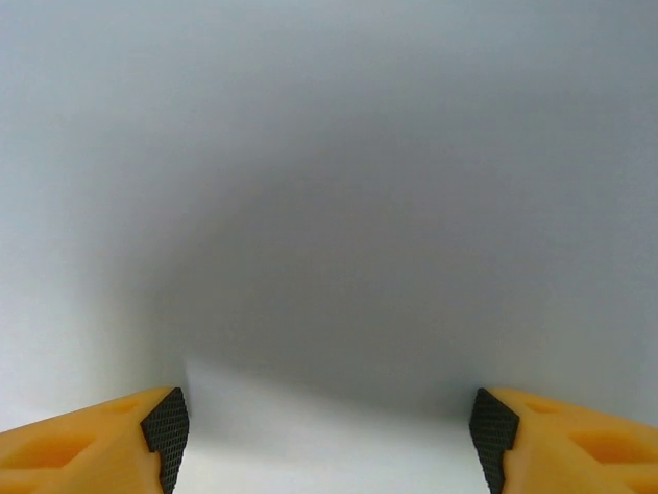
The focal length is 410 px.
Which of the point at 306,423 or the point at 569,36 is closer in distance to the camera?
the point at 569,36

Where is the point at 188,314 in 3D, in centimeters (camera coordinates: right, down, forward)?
(-3.1, 1.5, 9.0)

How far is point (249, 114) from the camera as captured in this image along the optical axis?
80 mm

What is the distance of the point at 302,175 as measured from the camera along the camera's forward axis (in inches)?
3.22

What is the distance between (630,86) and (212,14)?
78 millimetres

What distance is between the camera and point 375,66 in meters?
0.08

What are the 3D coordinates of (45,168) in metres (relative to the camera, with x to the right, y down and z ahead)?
(-0.058, -0.016, 0.084)

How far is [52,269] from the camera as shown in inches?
3.50

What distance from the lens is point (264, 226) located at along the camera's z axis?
0.09 meters

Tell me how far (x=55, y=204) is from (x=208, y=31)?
0.05 metres

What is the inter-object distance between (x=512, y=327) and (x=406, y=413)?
3.1 centimetres

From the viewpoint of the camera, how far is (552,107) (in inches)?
3.02

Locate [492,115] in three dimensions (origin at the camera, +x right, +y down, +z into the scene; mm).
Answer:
(31, -25, 78)

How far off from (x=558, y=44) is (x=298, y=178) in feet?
0.18

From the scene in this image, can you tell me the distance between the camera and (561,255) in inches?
3.27

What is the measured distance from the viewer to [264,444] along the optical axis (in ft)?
0.32

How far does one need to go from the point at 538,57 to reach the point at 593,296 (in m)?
0.05

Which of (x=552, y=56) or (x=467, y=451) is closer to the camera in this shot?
(x=552, y=56)

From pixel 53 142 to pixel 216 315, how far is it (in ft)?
0.16

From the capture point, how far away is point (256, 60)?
0.08m
